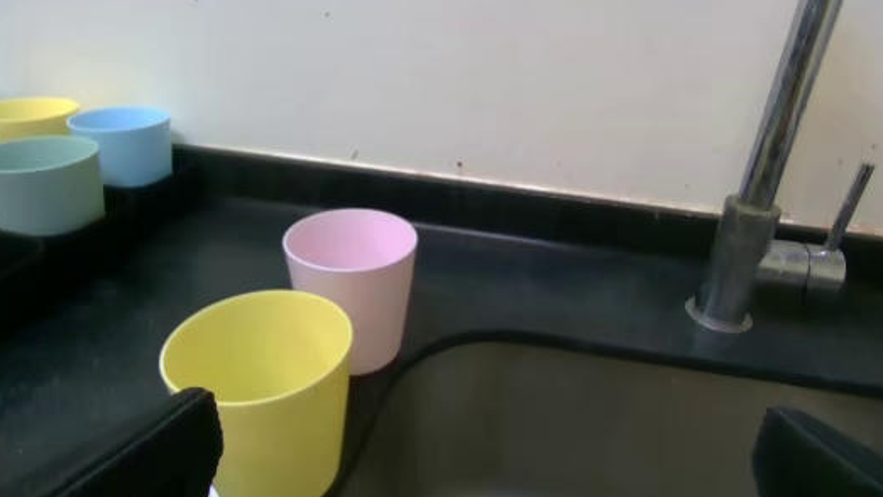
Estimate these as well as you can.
<question>Is the pink cup at (351, 245) right of the gripper or left of it?</question>
<answer>left</answer>
<question>By how much, and which way, is the yellow cup at (261, 349) off to the side of the gripper (mm)? Number only. Use signs: + is right.</question>
<answer>-117</answer>
<question>Give the distance from the end effector fingertips to the faucet. Report lengths in mm. Number only.</question>
<answer>334</answer>
